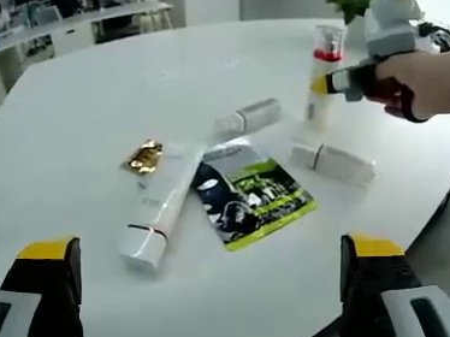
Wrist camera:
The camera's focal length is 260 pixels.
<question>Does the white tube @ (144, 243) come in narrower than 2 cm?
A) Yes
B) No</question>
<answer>B) No</answer>
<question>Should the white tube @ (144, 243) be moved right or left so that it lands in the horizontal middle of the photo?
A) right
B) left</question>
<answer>A) right</answer>
